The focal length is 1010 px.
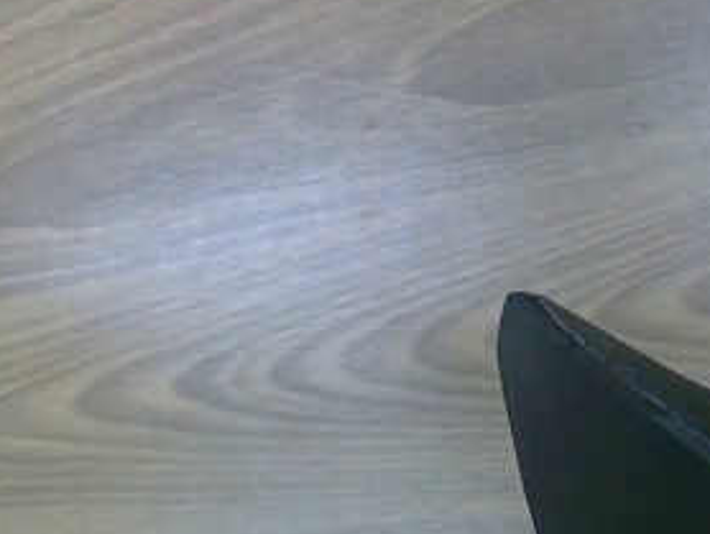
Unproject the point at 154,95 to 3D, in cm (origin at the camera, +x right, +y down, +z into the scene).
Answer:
(-5.8, -5.0, 28.7)

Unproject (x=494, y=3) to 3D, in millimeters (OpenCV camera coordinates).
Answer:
(35, -67, 257)

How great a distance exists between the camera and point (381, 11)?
0.872 ft

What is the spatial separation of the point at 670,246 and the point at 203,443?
0.133m

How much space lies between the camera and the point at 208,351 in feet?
0.927

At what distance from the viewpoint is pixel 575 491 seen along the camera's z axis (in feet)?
0.405

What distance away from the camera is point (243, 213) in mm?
279

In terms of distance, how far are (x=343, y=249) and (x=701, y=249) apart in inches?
3.43

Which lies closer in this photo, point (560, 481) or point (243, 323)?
point (560, 481)

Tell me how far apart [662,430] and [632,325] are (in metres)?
0.154

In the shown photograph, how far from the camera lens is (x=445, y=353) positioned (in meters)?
0.262

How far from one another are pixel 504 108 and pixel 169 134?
0.095 m

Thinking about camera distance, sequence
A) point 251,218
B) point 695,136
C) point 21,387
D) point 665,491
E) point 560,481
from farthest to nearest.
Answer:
1. point 21,387
2. point 251,218
3. point 695,136
4. point 560,481
5. point 665,491

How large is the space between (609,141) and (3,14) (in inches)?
7.33

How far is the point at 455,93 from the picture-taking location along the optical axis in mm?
260

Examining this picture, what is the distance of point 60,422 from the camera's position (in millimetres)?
298

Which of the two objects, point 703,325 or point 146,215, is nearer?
point 703,325

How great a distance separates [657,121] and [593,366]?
143mm

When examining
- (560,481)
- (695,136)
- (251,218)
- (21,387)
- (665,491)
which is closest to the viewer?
(665,491)

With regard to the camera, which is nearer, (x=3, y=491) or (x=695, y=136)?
(x=695, y=136)

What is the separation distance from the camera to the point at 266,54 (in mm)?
276

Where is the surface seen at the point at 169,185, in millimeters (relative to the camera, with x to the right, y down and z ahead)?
(-53, -24, 286)

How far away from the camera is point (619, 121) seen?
0.813ft
